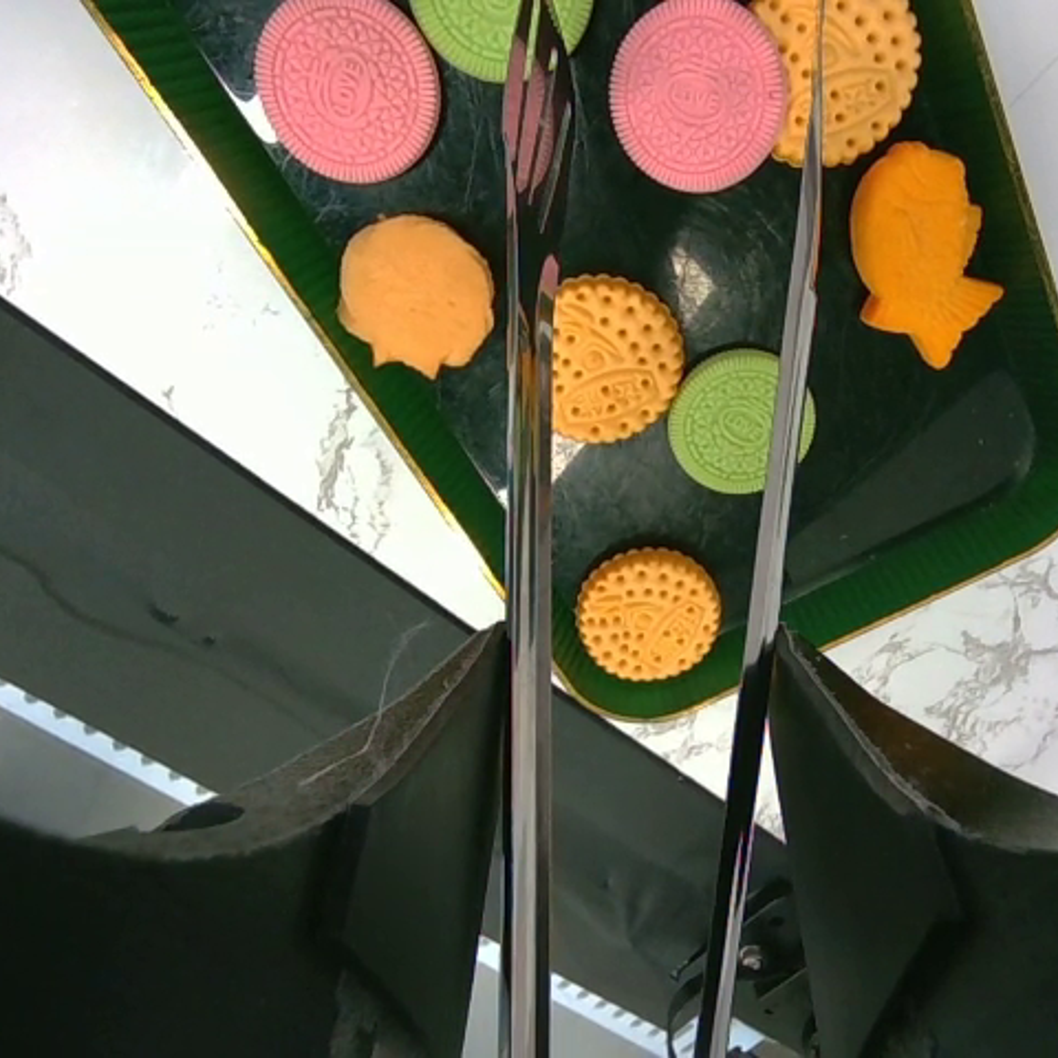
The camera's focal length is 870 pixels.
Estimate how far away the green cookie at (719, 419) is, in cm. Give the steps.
Actual size ≈ 4.2 cm
Opposite edges: (712, 487), (728, 351)
Apparent size = √((728 - 712)² + (487 - 351)²) = 137 px
Depth = focal length · actual size / apparent size = 870 · 4.2 / 137 = 26.7 cm
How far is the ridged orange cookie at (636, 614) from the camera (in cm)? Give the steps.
Actual size ≈ 4.6 cm
Opposite edges: (578, 614), (719, 614)
Apparent size = 719 - 578 = 141 px
Depth = focal length · actual size / apparent size = 870 · 4.6 / 141 = 28.4 cm
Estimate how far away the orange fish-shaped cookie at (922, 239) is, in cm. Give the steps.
Actual size ≈ 6.3 cm
Opposite edges: (908, 145), (941, 367)
Apparent size = √((941 - 908)² + (367 - 145)²) = 224 px
Depth = focal length · actual size / apparent size = 870 · 6.3 / 224 = 24.5 cm
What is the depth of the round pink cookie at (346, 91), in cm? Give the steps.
Actual size ≈ 4.4 cm
Opposite edges: (258, 91), (439, 91)
Apparent size = 439 - 258 = 181 px
Depth = focal length · actual size / apparent size = 870 · 4.4 / 181 = 21.1 cm
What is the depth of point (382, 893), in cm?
7.6
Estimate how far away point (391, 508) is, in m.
0.276
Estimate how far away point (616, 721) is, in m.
0.320
